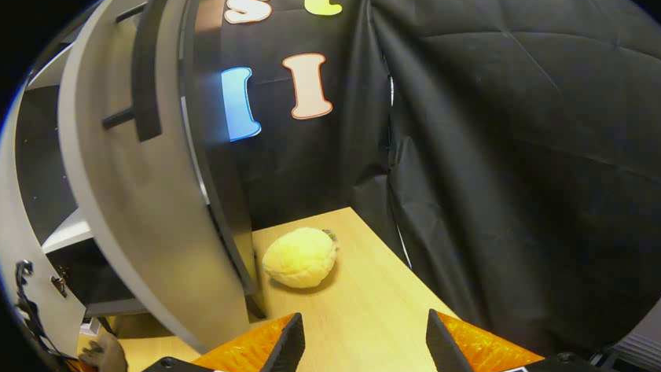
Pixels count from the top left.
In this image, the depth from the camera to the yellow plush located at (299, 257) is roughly 20.9in.
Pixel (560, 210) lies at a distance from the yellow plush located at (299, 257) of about 26.6in.
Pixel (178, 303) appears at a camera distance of 5.8in.
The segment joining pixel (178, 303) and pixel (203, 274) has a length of 3.5in.
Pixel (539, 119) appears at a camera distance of 16.6in.
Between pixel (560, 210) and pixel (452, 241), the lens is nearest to pixel (560, 210).
